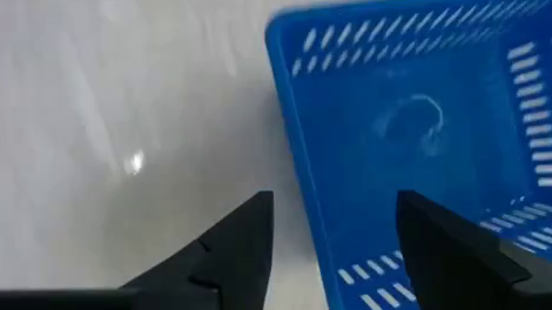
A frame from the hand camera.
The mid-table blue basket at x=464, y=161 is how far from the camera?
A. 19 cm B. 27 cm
A
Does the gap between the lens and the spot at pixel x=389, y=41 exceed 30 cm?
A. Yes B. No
B
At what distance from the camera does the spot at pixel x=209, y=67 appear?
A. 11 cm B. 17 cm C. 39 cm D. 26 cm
B
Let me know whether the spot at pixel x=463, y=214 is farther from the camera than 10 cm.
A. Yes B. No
A
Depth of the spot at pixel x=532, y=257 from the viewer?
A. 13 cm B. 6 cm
B
